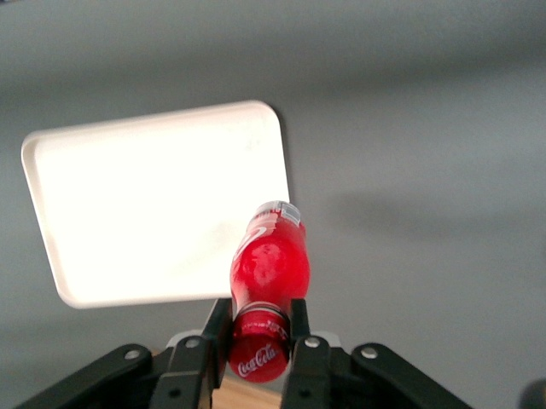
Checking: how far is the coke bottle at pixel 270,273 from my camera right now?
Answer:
About 17.5 cm
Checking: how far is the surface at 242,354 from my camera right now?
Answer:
About 13.3 cm
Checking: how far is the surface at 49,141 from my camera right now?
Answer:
About 46.8 cm
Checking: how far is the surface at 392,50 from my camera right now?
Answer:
About 41.3 cm
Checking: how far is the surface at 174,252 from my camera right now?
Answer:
About 48.8 cm
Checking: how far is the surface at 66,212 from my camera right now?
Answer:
About 48.7 cm
